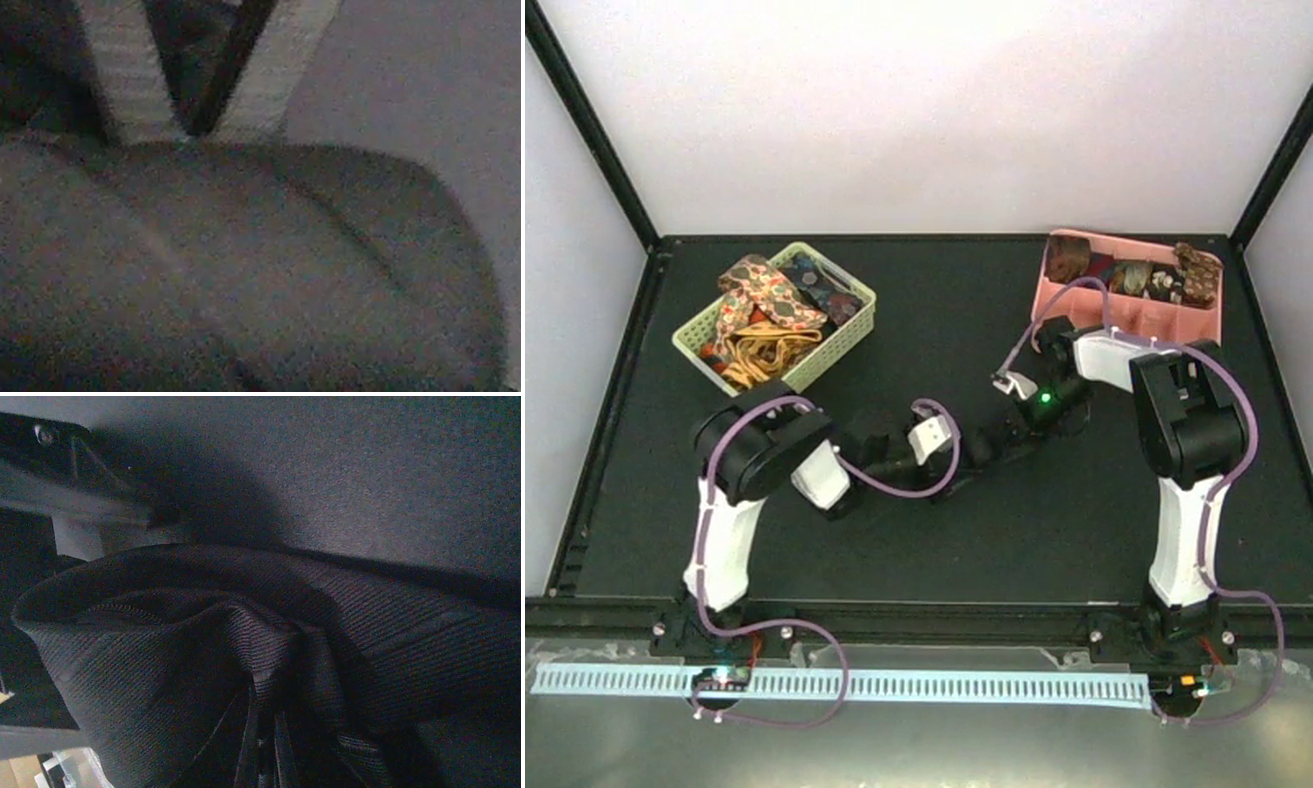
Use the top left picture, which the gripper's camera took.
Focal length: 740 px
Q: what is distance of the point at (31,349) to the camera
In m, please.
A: Roughly 0.075 m from the viewpoint.
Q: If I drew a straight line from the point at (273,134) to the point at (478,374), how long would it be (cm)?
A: Around 5.7 cm, point to point.
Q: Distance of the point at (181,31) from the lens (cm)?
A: I'd say 17.0 cm.
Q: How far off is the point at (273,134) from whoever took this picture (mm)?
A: Estimated at 129 mm.
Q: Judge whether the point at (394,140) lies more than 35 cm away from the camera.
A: No.
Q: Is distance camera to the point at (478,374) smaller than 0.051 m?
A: No.
